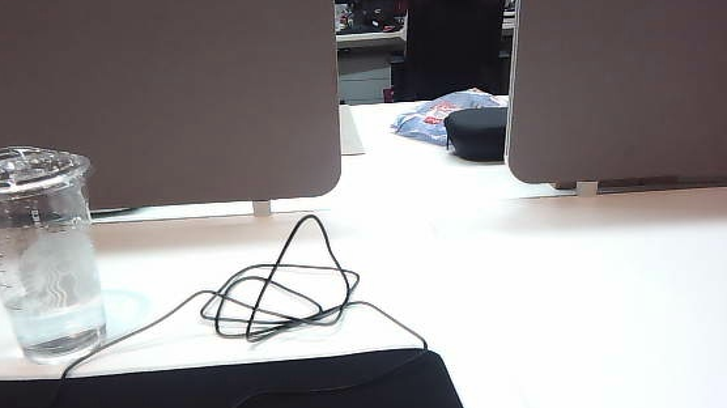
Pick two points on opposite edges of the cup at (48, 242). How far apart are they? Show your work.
Real size ≈ 16.4 cm
Edge pixels: (5, 148), (97, 345)
Size in the image = √((97 - 5)² + (345 - 148)²) = 217 px
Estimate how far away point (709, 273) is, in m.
0.534
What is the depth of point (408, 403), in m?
0.383
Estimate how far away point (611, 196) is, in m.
0.735
